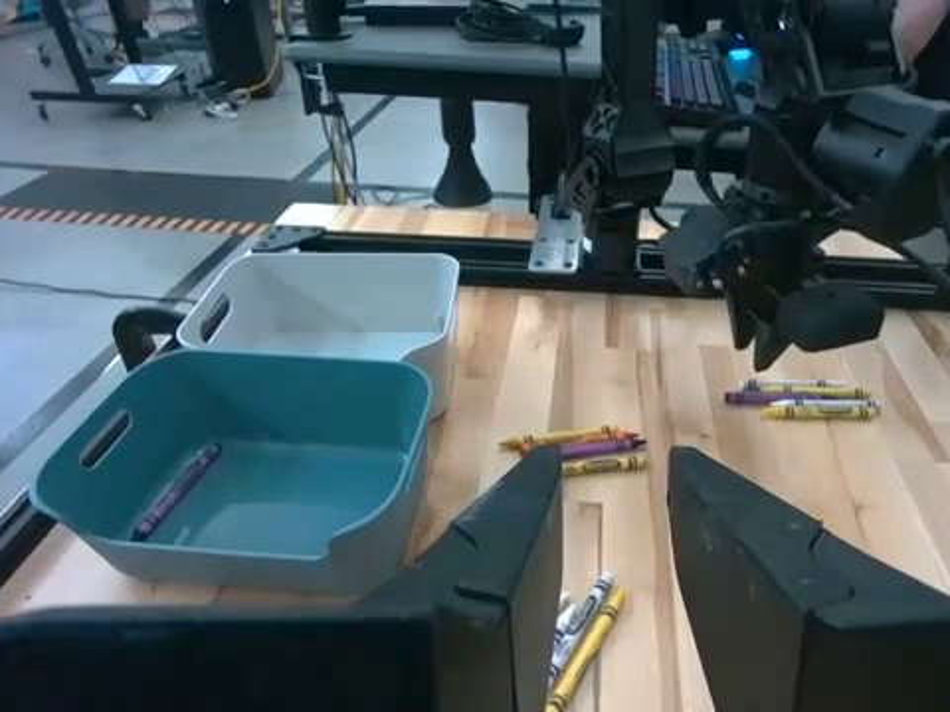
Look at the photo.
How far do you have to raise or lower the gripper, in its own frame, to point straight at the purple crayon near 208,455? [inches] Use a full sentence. The up/down move of the end effector in its own frame that lines it up with the purple crayon near 208,455 is 6.5 in down.
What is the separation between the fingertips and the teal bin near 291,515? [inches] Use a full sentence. The straight-line distance between the gripper tips and the teal bin near 291,515 is 15.0 in.
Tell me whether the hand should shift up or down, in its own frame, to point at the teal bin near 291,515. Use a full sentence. To aim directly at the teal bin near 291,515, the end effector must shift, in its own frame, down.
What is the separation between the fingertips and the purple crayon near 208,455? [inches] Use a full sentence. The straight-line distance between the gripper tips and the purple crayon near 208,455 is 17.3 in.
